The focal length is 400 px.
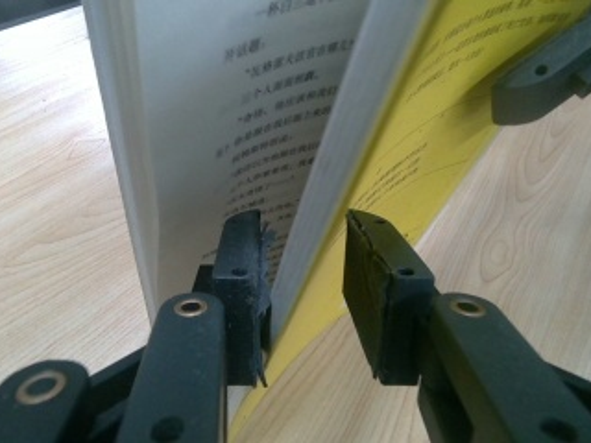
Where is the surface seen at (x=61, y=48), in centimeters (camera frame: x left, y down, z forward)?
(22.0, -16.3, 35.8)

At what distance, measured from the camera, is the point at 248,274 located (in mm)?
76

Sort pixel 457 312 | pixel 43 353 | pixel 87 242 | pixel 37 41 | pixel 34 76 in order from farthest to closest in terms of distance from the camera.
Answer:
pixel 37 41, pixel 34 76, pixel 87 242, pixel 43 353, pixel 457 312

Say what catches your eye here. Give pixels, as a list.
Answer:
- yellow cover [388, 157]

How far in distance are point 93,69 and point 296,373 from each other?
0.315m

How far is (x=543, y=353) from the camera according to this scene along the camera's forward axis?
262mm

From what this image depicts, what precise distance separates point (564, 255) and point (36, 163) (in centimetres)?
39.6

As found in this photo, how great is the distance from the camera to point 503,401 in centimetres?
5.1

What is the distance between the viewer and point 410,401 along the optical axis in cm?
22.4

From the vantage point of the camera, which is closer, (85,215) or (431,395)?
(431,395)

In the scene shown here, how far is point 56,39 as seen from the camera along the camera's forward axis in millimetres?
364

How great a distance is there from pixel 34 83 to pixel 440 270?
1.169ft

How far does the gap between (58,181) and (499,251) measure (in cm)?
32.1

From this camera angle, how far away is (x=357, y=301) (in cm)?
9.2

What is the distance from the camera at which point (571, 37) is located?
0.416 ft

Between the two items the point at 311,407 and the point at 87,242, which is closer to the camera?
the point at 311,407

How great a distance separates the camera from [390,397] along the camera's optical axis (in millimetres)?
223

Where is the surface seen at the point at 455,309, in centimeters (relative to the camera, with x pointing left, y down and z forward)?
(-2.7, 1.5, 6.9)
